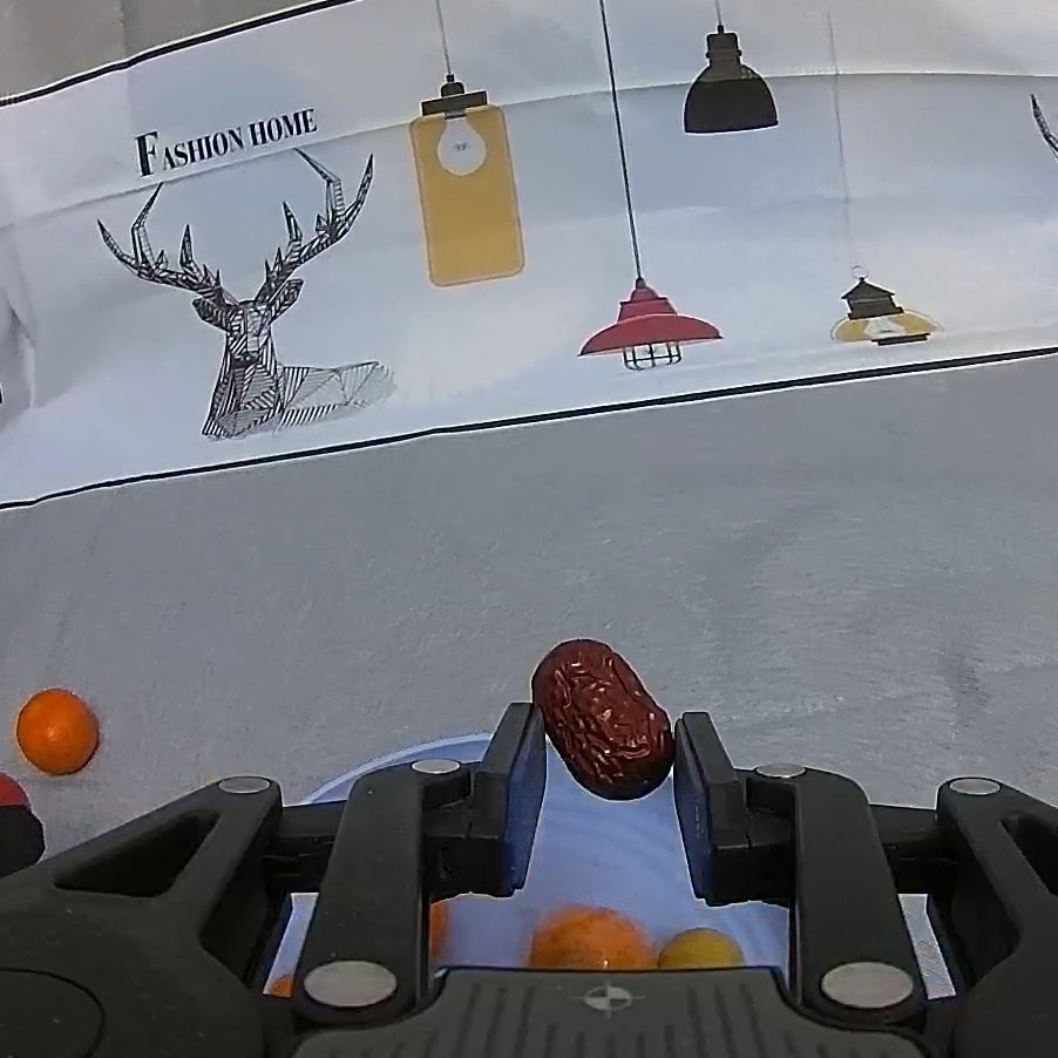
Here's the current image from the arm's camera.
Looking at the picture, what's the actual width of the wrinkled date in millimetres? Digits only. 18
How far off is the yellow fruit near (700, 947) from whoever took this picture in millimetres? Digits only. 225
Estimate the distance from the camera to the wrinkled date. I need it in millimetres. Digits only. 138
